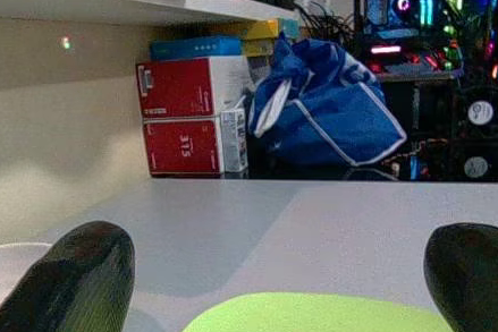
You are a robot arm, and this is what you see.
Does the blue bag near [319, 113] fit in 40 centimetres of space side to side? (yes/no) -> Yes
